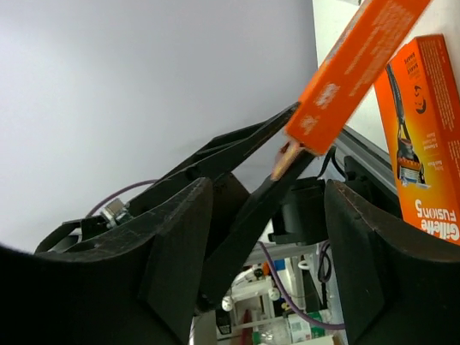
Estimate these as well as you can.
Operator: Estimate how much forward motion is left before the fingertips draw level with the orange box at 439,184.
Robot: 0.071 m.
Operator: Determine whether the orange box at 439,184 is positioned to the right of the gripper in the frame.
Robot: yes
